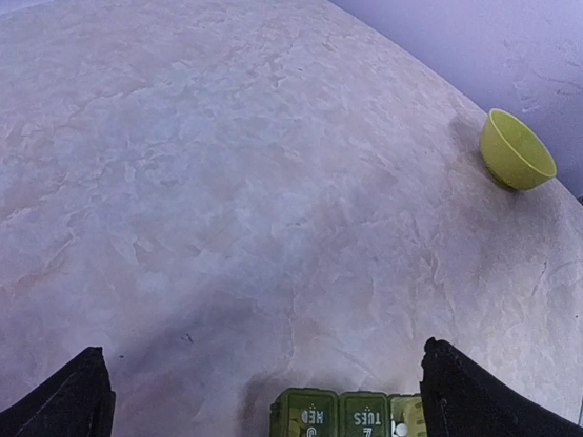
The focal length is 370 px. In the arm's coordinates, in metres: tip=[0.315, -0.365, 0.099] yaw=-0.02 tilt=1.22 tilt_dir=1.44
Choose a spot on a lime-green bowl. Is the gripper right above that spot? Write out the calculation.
Lime-green bowl: pixel (518, 159)
Going straight down, the gripper lands at: (212, 411)
Offset right in the image ≈ 0.298 m
Offset up in the image ≈ 0.216 m
Image right, in the arm's axes = (cos(yaw), sin(yaw)) = (cos(-0.02), sin(-0.02)) = (1.000, -0.020)
Image up, in the arm's axes = (-sin(yaw), cos(yaw)) = (0.020, 1.000)
Move = offset right × image right + offset up × image up = 0.298 × (1.000, -0.020) + 0.216 × (0.020, 1.000) = (0.302, 0.210) m
Target = tip + move = (0.315, -0.365) + (0.302, 0.210) = (0.617, -0.155) m
Length of the move = √(0.302² + 0.210²) = 0.368 m
Lined up (within 0.02 m)? 0.368 ≥ 0.02, so no
